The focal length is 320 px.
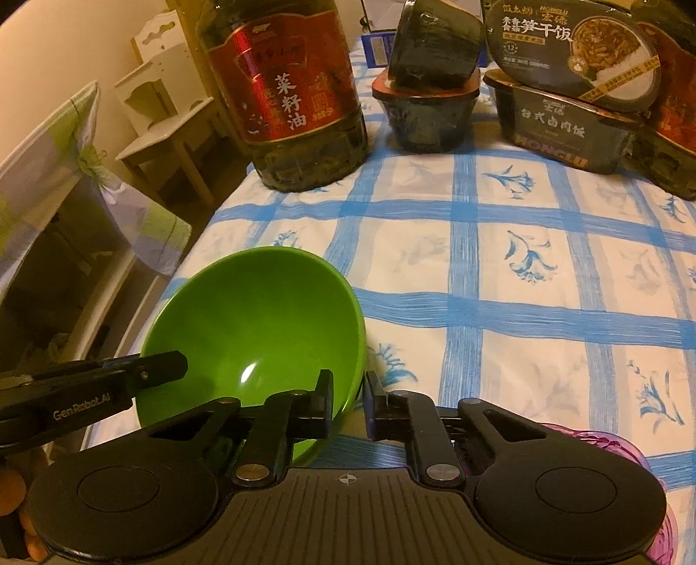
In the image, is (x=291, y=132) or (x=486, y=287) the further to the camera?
(x=291, y=132)

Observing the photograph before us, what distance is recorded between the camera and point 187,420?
0.078 m

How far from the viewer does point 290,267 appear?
0.188m

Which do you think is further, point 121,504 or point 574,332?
point 574,332

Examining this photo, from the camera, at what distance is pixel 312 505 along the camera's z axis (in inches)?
1.92

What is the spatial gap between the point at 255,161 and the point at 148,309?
0.525 metres

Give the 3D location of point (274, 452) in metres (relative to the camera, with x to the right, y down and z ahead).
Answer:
(-0.015, 0.033, 0.064)

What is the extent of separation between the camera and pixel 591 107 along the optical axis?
0.737ft

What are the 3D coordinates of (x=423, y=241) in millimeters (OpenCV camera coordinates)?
(69, -53, 281)

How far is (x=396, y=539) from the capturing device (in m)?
0.040

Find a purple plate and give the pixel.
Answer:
(609, 443)

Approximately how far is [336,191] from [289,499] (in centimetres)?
34.7

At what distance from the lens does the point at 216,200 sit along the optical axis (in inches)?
52.71

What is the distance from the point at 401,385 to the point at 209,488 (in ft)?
0.583

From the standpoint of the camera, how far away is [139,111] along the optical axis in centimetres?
113.0

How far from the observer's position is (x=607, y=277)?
0.214 m

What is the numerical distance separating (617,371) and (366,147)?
37.2cm

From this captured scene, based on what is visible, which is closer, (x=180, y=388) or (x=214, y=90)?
(x=180, y=388)
